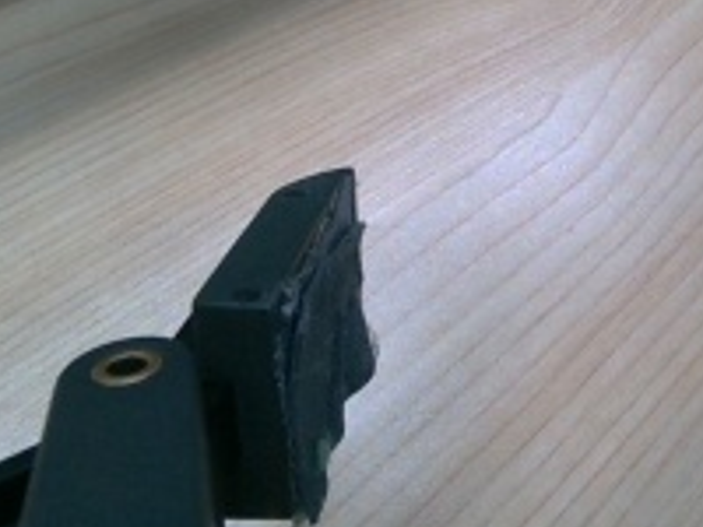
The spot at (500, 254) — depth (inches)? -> I'd say 6.9 inches.
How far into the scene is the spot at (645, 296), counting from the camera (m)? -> Looks like 0.173 meters.
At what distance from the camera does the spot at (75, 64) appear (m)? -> 0.189 meters.
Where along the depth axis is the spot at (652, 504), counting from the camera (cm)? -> Roughly 15.2 centimeters.
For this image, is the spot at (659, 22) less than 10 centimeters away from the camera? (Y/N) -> N
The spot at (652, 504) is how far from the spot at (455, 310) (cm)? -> Somewhere around 5.7 centimeters.
